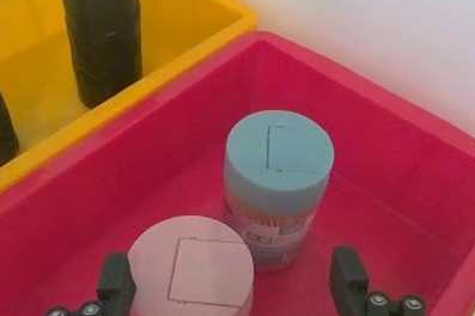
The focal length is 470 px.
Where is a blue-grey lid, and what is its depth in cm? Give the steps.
Location: (278, 164)
Edges: (226, 149), (328, 175)
Size in pixels = √((328 - 226)² + (175 - 149)²) = 105 px
Actual size ≈ 4.3 cm
Distance from the camera = focal length × actual size / size in pixels = 470 × 4.3 / 105 = 19.2 cm
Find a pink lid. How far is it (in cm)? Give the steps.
Location: (212, 284)
Edges: (136, 286), (251, 286)
Size in pixels = 251 - 136 = 115 px
Actual size ≈ 3.9 cm
Distance from the camera = focal length × actual size / size in pixels = 470 × 3.9 / 115 = 15.9 cm
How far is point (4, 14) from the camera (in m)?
0.343
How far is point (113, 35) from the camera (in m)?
0.284
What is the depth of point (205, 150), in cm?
30.4
